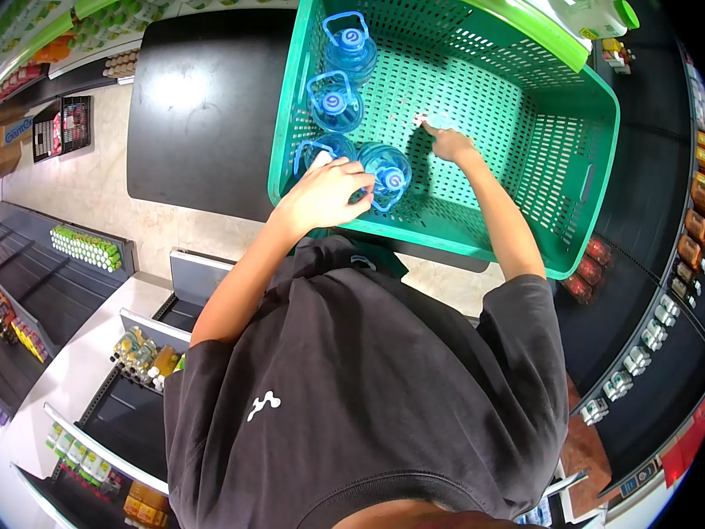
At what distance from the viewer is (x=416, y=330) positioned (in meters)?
0.30

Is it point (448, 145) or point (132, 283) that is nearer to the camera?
point (448, 145)

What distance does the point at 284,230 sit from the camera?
13.39 inches

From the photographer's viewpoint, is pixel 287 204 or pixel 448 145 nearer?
pixel 287 204

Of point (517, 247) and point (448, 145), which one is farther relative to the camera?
point (448, 145)

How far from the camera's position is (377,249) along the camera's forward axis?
2.242 feet

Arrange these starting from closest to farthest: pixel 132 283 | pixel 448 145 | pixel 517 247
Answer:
pixel 517 247 → pixel 448 145 → pixel 132 283

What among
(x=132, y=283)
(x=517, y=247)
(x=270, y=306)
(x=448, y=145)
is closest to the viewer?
(x=517, y=247)

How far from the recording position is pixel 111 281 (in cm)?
137.5

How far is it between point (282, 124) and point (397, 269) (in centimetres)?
40.3

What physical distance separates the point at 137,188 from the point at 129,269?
1285 mm

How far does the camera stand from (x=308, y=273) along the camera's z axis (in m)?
0.49

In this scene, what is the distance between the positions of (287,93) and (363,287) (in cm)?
29.1

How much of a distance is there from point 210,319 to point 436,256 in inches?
24.40

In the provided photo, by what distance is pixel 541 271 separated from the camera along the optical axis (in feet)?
1.07

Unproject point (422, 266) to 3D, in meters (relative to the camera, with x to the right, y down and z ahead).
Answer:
(0.422, 0.011, 1.606)

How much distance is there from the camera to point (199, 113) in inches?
22.01

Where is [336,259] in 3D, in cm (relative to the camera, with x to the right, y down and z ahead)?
(-3.0, -0.9, 51.4)

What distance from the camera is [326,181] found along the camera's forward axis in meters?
0.35

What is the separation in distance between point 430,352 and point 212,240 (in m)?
1.58

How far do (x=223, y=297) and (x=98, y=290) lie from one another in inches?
82.94

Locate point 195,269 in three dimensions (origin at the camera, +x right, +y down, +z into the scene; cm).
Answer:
(-88.7, 3.1, 136.3)

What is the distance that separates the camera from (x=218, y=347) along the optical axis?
0.31 meters
